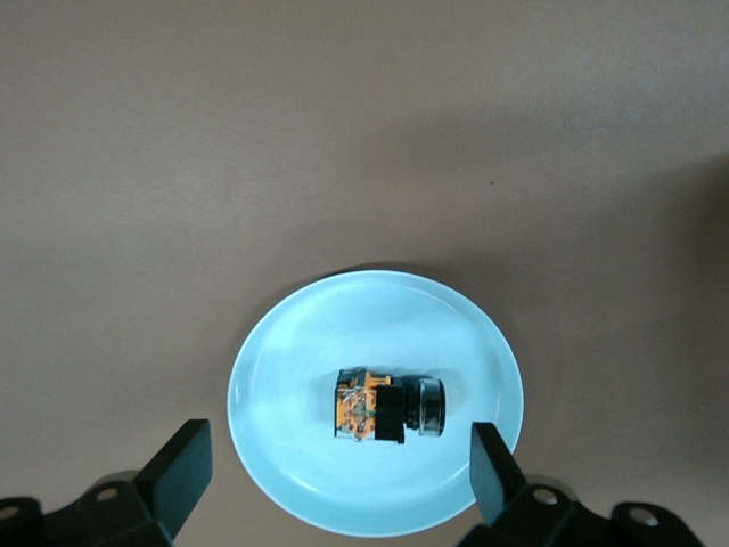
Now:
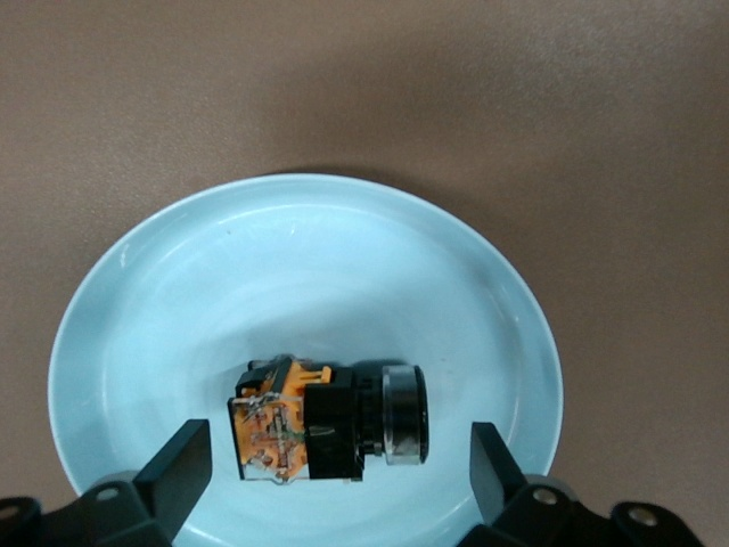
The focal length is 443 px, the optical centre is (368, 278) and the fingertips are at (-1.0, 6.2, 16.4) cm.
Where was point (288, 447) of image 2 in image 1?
[364, 419]
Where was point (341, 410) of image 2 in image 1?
[396, 400]
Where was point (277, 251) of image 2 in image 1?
[363, 308]
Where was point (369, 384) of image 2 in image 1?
[412, 388]
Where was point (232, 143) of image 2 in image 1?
[344, 249]
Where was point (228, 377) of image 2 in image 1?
[325, 378]
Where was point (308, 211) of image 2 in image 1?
[384, 288]
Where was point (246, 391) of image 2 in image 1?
[342, 385]
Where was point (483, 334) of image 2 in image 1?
[479, 364]
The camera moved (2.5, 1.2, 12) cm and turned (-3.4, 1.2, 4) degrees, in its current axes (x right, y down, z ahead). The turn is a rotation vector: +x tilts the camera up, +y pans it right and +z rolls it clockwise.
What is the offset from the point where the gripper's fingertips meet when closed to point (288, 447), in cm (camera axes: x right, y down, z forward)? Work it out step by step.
Same point in image 1: (364, 419)
Lens distortion: small
With the camera's turn undone = (364, 419) rotated by (3.4, -1.2, -4) degrees = (364, 391)
Disparity in x = 364 − 288 = 76 px
Pixels from centre = 364 − 368 = -4 px
Depth = (focal length × move right − pixels from centre × move ahead) ÷ disparity = (443 × 2.5 − (-4) × 12) ÷ 76 = (1107.5 − (-48)) ÷ 76 = 1155.5 ÷ 76 = 15.2 cm
Right of the camera = (x − centre x) × depth ÷ focal length = (288 − 368) × 15.2 ÷ 443 = -2.7 cm
Down from the camera = (y − centre y) × depth ÷ focal length = (447 − 278) × 15.2 ÷ 443 = 5.8 cm
From the fingertips = (right, down, depth) − fingertips = (-2.7, 5.8, 15.2) − (-1.0, 6.2, 16.4) = (-1.7, -0.4, -1.2) cm
If I closed now, would that point be between the fingertips? yes
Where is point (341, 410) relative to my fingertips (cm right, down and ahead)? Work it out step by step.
Same point in image 1: (396, 400)
Lens distortion: small
With the camera's turn undone = (396, 400) rotated by (3.4, -1.2, -4) degrees = (394, 370)
Disparity in x = 394 − 341 = 53 px
Pixels from centre = 394 − 368 = 26 px
Depth = (focal length × move right − pixels from centre × move ahead) ÷ disparity = (443 × 2.5 − 26 × 12) ÷ 53 = (1107.5 − 312) ÷ 53 = 795.5 ÷ 53 = 15.0 cm
Right of the camera = (x − centre x) × depth ÷ focal length = (341 − 368) × 15.0 ÷ 443 = -0.9 cm
Down from the camera = (y − centre y) × depth ÷ focal length = (410 − 278) × 15.0 ÷ 443 = 4.5 cm
From the fingertips = (right, down, depth) − fingertips = (-0.9, 4.5, 15.0) − (-1.0, 6.2, 16.4) = (0.1, -1.7, -1.4) cm
If I closed now, would that point be between the fingertips? no
